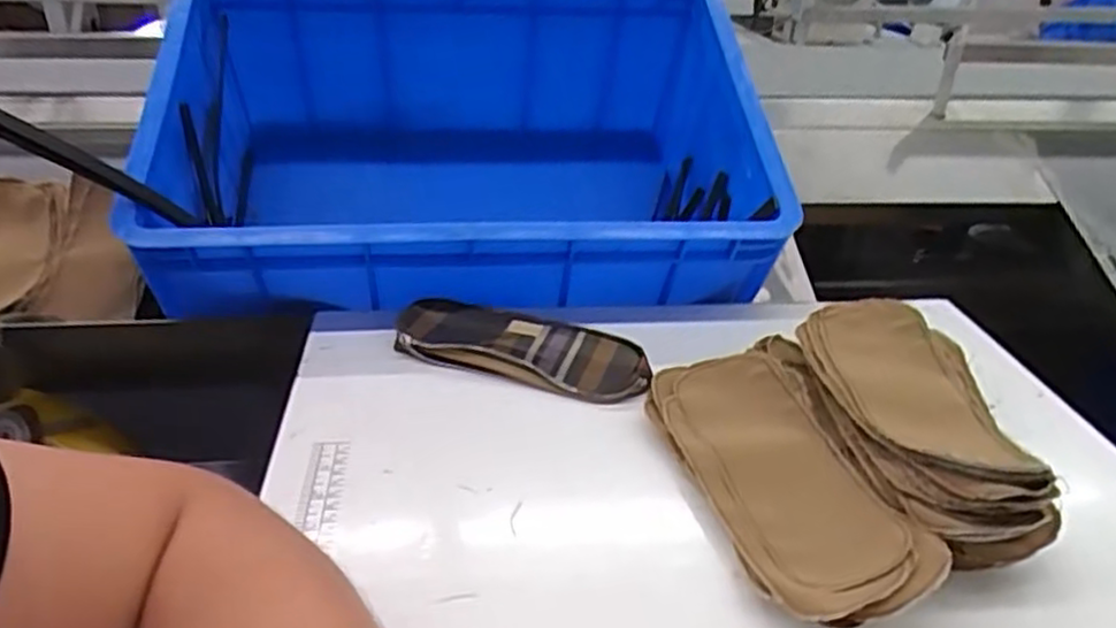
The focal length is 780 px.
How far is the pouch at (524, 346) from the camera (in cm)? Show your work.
Edge pixels: (397, 317), (650, 380)
Actual span ≈ 19.2 cm
Apparent span = √((650 − 397)² + (380 − 317)²) = 261 px
Distance = focal length × actual span ÷ apparent span = 780 × 19.2 ÷ 261 = 57.4 cm
